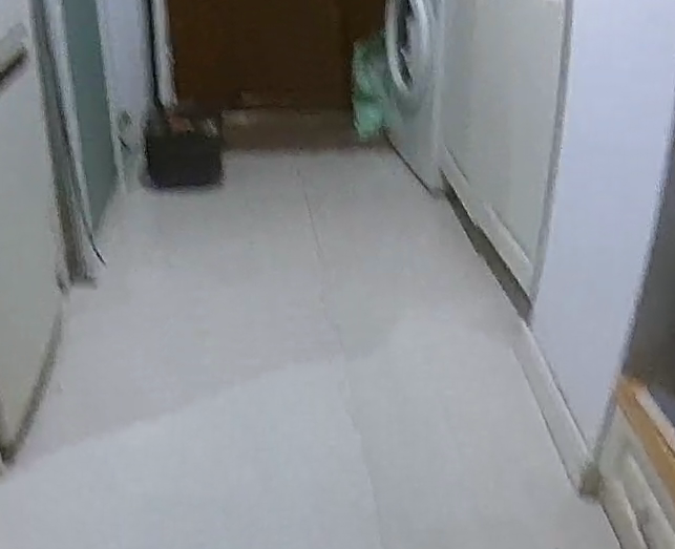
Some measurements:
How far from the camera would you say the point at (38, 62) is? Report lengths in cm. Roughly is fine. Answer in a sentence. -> The distance from the camera to the point at (38, 62) is 154 centimeters.
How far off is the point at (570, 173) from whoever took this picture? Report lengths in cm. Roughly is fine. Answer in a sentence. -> The estimated depth of the point at (570, 173) from the camera is 144 centimeters.
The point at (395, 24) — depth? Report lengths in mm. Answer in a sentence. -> The point at (395, 24) is at a depth of 2676 millimeters.
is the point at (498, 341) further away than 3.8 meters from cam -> no
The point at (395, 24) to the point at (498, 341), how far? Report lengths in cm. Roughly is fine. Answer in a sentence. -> Measured point to point, the point at (395, 24) and the point at (498, 341) are 138 centimeters apart.
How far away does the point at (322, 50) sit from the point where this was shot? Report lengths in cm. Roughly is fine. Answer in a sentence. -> From the viewpoint of this photo, the point at (322, 50) is 308 centimeters away.
